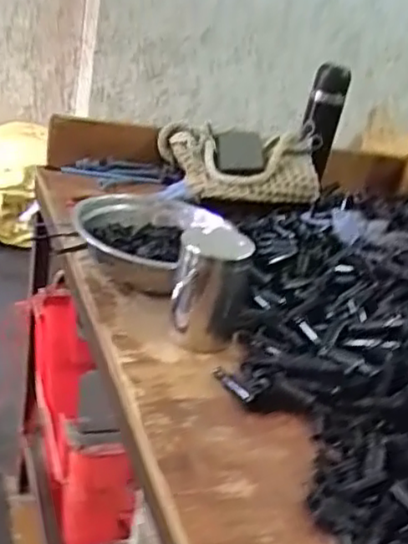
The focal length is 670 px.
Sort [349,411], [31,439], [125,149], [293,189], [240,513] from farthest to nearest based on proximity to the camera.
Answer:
[31,439]
[125,149]
[293,189]
[349,411]
[240,513]

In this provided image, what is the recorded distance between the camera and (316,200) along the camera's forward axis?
111.0 cm

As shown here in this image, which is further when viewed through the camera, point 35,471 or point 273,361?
point 35,471

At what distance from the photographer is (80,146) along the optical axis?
46.18 inches

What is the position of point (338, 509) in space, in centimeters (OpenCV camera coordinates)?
(11.1, 19.5, 53.9)

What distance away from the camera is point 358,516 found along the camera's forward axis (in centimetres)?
53.4

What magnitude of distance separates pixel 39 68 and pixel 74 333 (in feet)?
5.556

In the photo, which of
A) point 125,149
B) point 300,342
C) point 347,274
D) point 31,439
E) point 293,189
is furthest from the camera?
point 31,439

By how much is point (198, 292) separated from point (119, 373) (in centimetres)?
12.5

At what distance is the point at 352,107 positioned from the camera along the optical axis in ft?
9.307

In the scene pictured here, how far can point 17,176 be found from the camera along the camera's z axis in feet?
7.333

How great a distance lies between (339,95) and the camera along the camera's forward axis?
3.958 ft

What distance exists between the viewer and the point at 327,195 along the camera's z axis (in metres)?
1.173

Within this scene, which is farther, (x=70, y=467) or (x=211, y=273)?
(x=70, y=467)

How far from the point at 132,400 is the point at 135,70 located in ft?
6.927

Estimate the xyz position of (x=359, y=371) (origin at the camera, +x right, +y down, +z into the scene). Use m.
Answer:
(0.158, 0.101, 0.681)

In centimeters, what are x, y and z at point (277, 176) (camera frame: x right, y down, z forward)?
(11.8, -15.1, 110.2)

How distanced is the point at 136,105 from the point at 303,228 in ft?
5.784

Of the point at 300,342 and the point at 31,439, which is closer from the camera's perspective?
the point at 300,342

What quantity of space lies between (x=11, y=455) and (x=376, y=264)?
2.956ft

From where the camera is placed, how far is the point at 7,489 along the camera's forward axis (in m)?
1.393

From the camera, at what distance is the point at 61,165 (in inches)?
45.62

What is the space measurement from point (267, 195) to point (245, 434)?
53.8 cm
